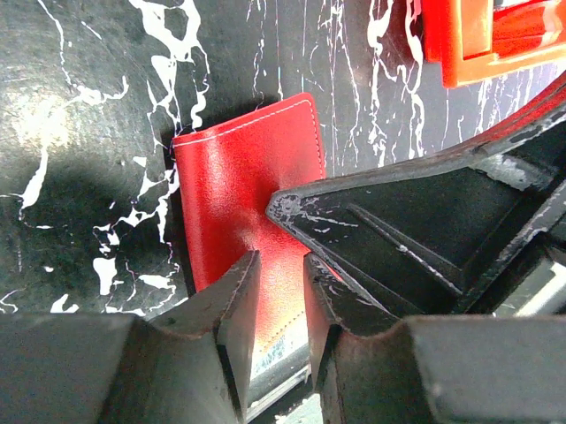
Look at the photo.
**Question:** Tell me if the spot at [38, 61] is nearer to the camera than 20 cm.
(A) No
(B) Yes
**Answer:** (B)

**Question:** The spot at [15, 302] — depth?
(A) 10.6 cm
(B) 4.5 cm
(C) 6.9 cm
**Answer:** (A)

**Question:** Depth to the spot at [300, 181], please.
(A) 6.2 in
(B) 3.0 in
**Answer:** (A)

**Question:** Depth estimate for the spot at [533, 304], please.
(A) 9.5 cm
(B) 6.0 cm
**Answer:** (A)

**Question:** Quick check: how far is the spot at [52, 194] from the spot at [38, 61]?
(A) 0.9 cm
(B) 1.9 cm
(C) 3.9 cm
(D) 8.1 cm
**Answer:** (C)

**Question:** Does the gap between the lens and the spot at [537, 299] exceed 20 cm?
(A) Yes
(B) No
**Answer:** (B)

